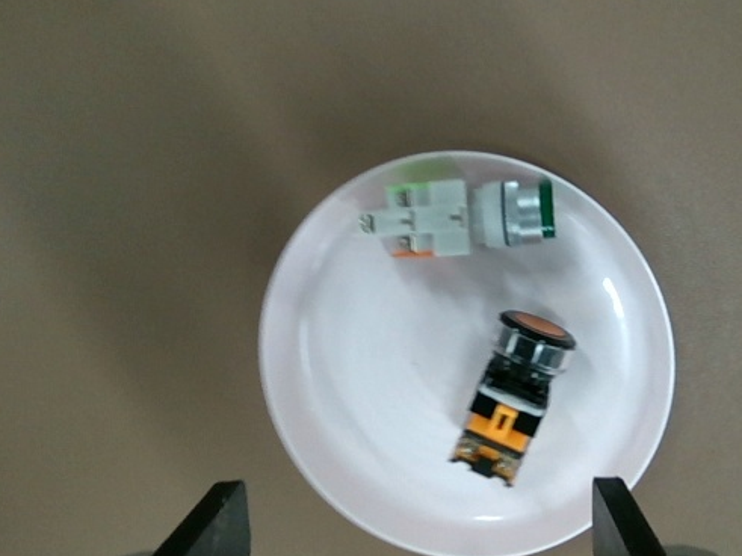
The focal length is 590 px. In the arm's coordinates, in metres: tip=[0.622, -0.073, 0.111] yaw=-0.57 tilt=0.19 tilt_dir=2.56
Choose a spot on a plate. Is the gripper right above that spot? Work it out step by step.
Plate: at (321, 363)
Where the gripper would land: (467, 397)
Offset right in the image ≈ -0.076 m
Offset up in the image ≈ 0.004 m
Image right, in the arm's axes = (cos(yaw), sin(yaw)) = (cos(-0.57), sin(-0.57)) = (0.842, -0.540)
Image up, in the arm's axes = (-sin(yaw), cos(yaw)) = (0.540, 0.842)
Move = offset right * image right + offset up * image up = -0.076 * (0.842, -0.540) + 0.004 * (0.540, 0.842) = (-0.062, 0.044) m
Goal = tip + move = (0.622, -0.073) + (-0.062, 0.044) = (0.560, -0.029) m
Distance to move = sqrt((-0.062)^2 + 0.044^2) = 0.076 m
Lined up (within 0.02 m)? 0.076 >= 0.02, so no
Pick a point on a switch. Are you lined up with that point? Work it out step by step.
Switch: at (514, 398)
Where the gripper would land: (467, 397)
Offset right in the image ≈ 0.020 m
Offset up in the image ≈ 0.002 m
Image right, in the arm's axes = (cos(yaw), sin(yaw)) = (cos(-0.57), sin(-0.57)) = (0.842, -0.540)
Image up, in the arm's axes = (-sin(yaw), cos(yaw)) = (0.540, 0.842)
Move = offset right * image right + offset up * image up = 0.020 * (0.842, -0.540) + 0.002 * (0.540, 0.842) = (0.018, -0.009) m
Goal = tip + move = (0.622, -0.073) + (0.018, -0.009) = (0.640, -0.082) m
Distance to move = sqrt(0.018^2 + (-0.009)^2) = 0.02012 m
Lined up (within 0.02 m)? 0.02012 >= 0.02, so no
